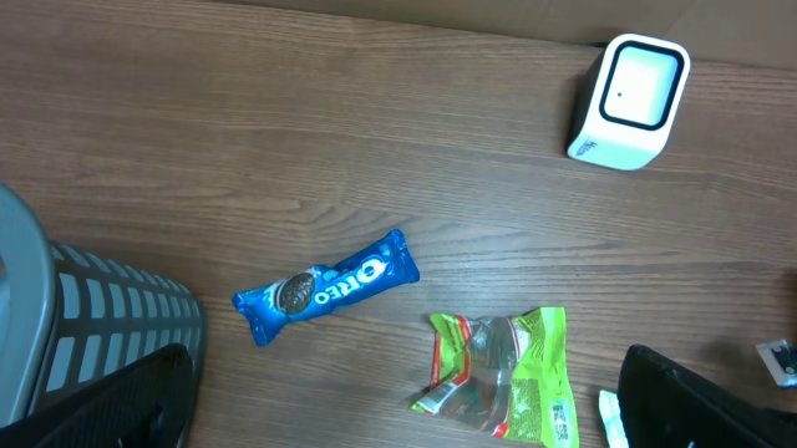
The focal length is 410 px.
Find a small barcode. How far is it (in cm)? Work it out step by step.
Location: (432, 400)
Edge pixels: (425, 408), (452, 382)
Size in pixels = sqrt((452 - 425)**2 + (408 - 382)**2) = 37 px
Physical size ~ 3.7 cm
Distance from the camera = focal length * physical size / size in pixels = 410 * 3.7 / 37 = 41.0 cm
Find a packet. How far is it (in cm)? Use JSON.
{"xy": [499, 387], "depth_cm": 38.6}
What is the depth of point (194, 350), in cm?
39.5
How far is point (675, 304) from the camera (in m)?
0.453
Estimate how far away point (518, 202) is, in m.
0.475
